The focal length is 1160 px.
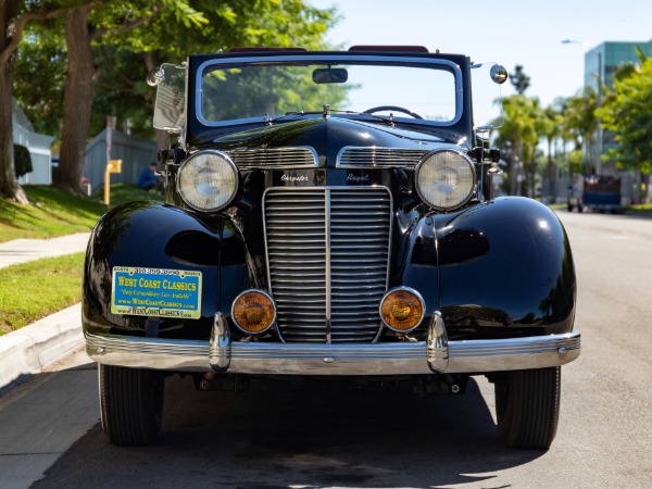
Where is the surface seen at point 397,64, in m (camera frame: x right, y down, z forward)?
(0.45, -1.13, 7.26)

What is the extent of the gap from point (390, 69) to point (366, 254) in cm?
218

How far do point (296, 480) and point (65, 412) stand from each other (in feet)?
6.85

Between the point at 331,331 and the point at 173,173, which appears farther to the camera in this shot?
the point at 173,173

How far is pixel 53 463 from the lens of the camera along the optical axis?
5371 mm

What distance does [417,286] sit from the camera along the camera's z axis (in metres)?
5.29

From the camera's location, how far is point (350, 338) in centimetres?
532

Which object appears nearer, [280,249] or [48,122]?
[280,249]

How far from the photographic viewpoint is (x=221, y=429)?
6090 millimetres

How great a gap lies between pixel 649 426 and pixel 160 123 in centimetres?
351

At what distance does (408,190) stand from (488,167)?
1.88 m

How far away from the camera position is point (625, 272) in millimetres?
16656

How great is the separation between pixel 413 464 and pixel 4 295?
18.5 feet

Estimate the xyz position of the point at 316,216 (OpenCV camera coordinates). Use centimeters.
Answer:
(-4, -13, 541)

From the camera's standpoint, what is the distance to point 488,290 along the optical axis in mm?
5266

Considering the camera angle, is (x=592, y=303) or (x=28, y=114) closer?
(x=592, y=303)

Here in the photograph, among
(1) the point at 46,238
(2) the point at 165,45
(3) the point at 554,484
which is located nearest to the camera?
(3) the point at 554,484

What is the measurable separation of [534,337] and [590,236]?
23602mm

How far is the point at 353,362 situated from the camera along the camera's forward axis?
4.95 metres

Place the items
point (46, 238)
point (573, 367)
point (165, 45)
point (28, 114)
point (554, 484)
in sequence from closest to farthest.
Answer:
point (554, 484)
point (573, 367)
point (46, 238)
point (165, 45)
point (28, 114)

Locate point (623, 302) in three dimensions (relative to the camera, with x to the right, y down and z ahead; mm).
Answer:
(3233, 632, 12602)

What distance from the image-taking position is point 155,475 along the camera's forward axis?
5.12 m

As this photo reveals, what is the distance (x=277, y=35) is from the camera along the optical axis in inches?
1026
